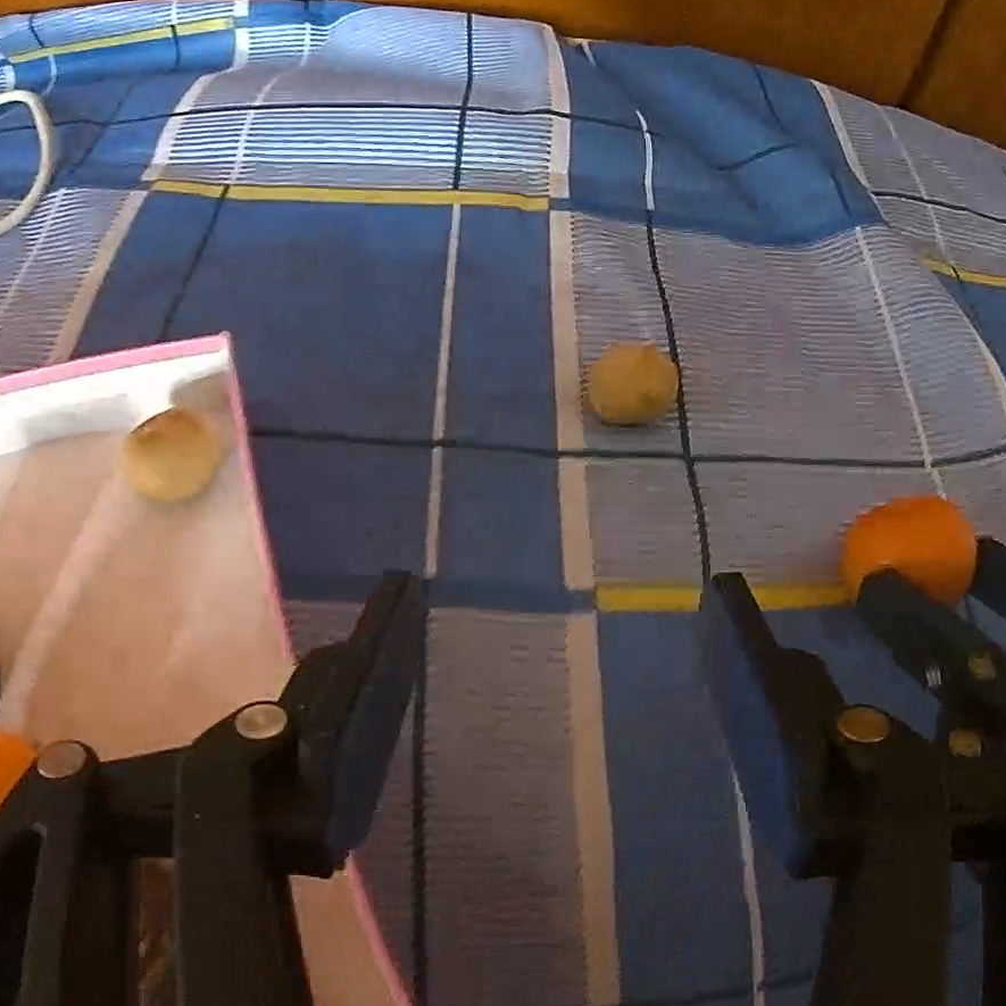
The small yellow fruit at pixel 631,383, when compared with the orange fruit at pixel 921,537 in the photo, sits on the left.
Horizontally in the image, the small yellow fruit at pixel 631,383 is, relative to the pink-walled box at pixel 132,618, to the right.
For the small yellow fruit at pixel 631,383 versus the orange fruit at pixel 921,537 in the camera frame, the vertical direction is up.
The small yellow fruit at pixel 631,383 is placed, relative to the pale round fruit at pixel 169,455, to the right in this shot.
